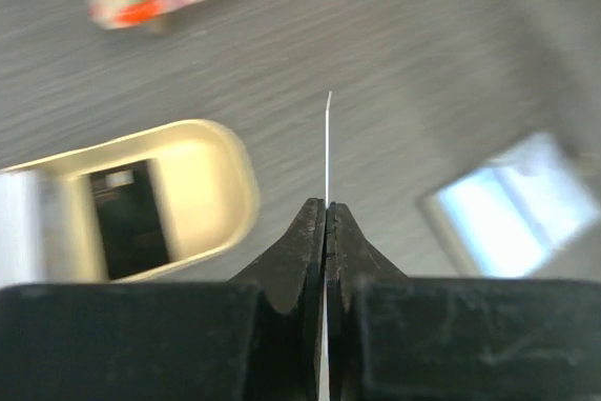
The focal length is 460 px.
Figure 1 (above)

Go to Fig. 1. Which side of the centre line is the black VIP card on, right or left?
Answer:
Left
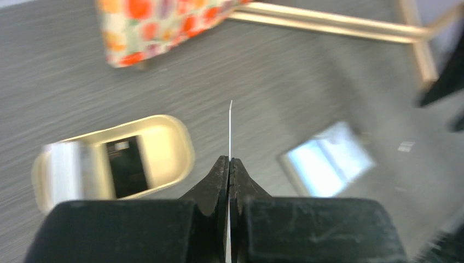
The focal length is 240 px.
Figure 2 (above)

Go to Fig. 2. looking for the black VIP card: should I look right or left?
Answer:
Left
